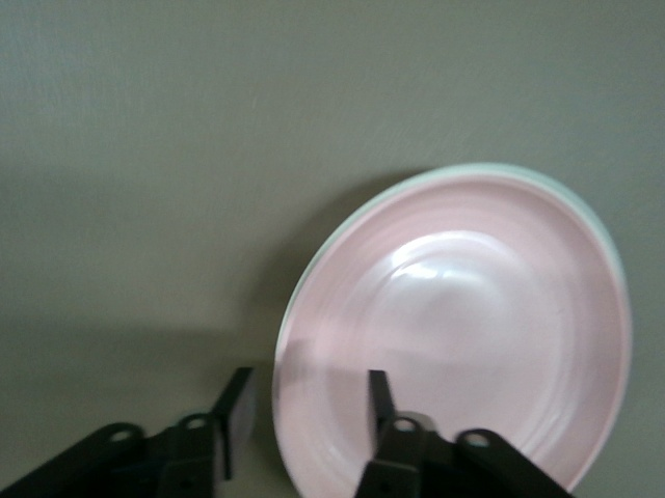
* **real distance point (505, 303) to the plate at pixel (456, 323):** 29 mm
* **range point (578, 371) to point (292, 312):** 167 mm
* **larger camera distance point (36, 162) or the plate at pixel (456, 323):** the plate at pixel (456, 323)
